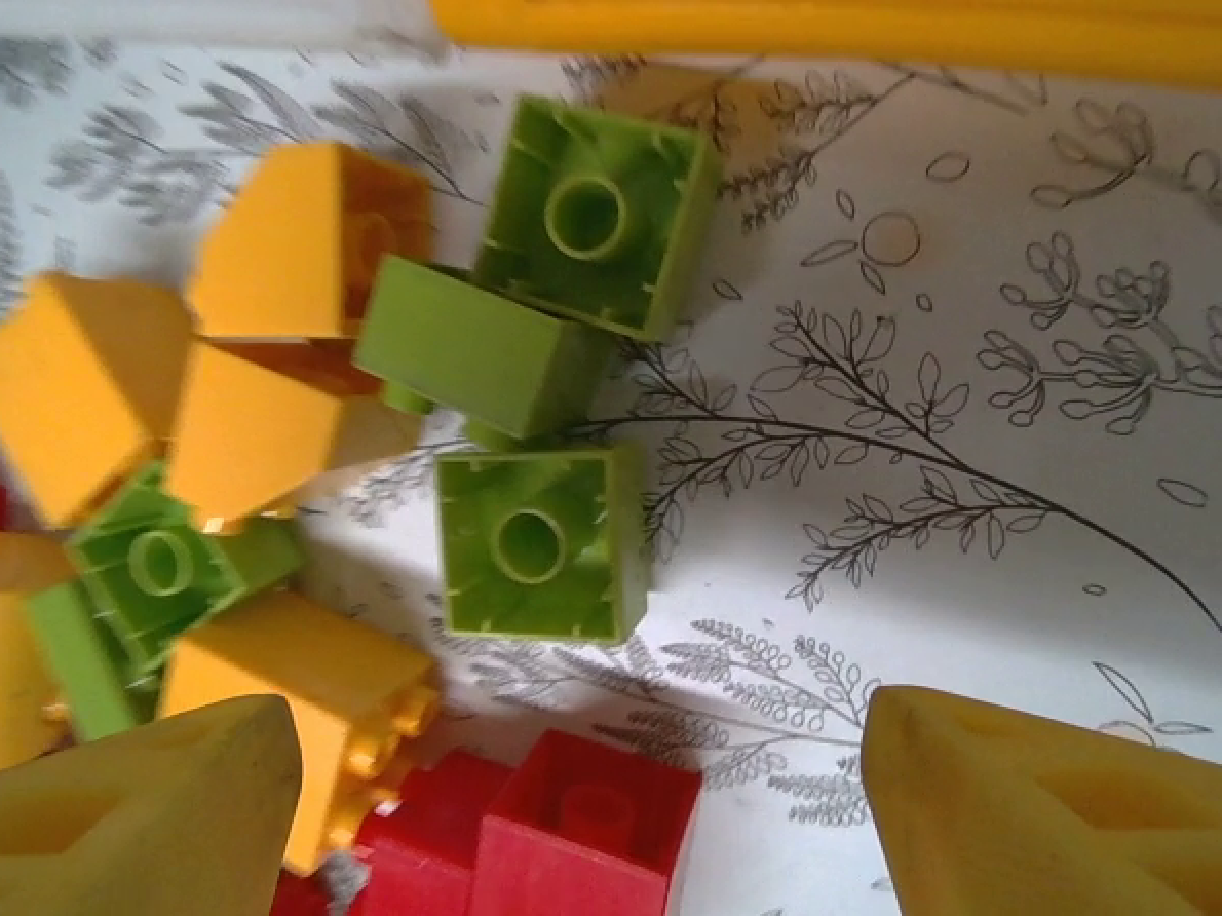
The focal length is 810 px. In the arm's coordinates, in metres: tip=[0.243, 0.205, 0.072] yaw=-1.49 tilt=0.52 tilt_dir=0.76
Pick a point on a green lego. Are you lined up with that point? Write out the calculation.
Green lego: at (535, 541)
Spot straight below the gripper: (682, 601)
Error right in the picture ≈ -0.022 m
Error up in the picture ≈ 0.014 m
Picture right, in the arm's axes = (cos(yaw), sin(yaw)) = (cos(-1.49), sin(-1.49)) = (0.081, -0.997)
Picture up, in the arm's axes = (-sin(yaw), cos(yaw)) = (0.997, 0.081)
Move = error right × picture right + error up × picture up = -0.022 × (0.081, -0.997) + 0.014 × (0.997, 0.081) = (0.012, 0.023) m
New position = tip + move = (0.243, 0.205) + (0.012, 0.023) = (0.255, 0.228) m
Length of the move = √(0.012² + 0.023²) = 0.026 m
Lined up (within 0.02 m)? 0.026 ≥ 0.02, so no
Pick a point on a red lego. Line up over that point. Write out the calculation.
Red lego: at (586, 832)
Spot straight below the gripper: (682, 601)
Error right in the picture ≈ -0.012 m
Error up in the picture ≈ -0.033 m
Picture right, in the arm's axes = (cos(yaw), sin(yaw)) = (cos(-1.49), sin(-1.49)) = (0.081, -0.997)
Picture up, in the arm's axes = (-sin(yaw), cos(yaw)) = (0.997, 0.081)
Move = error right × picture right + error up × picture up = -0.012 × (0.081, -0.997) + (-0.033) × (0.997, 0.081) = (-0.034, 0.009) m
New position = tip + move = (0.243, 0.205) + (-0.034, 0.009) = (0.209, 0.214) m
Length of the move = √((-0.034)² + 0.009²) = 0.035 m
Lined up to begin with (within 0.02 m)? 0.035 ≥ 0.02, so no
